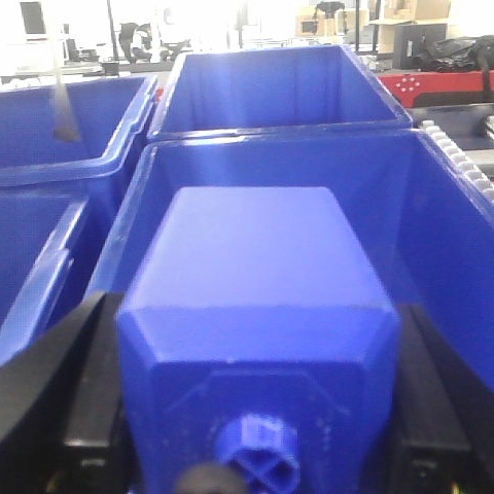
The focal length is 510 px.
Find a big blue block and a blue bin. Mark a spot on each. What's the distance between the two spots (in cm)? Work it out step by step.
Big blue block: at (258, 318), depth ~ 7.5 cm
Blue bin: at (286, 90), depth ~ 102.6 cm
Offset across the image ~ 29.8 cm
Depth offset = 102.6 - 7.5 = 95.1 cm
Total distance = sqrt(offset across the image**2 + depth offset**2) = sqrt(29.8**2 + 95.1**2) = 99.7 cm
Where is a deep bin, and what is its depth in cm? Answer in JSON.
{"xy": [444, 251], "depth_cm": 53.2}
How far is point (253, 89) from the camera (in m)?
1.02
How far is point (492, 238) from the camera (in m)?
0.43
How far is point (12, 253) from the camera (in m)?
0.53
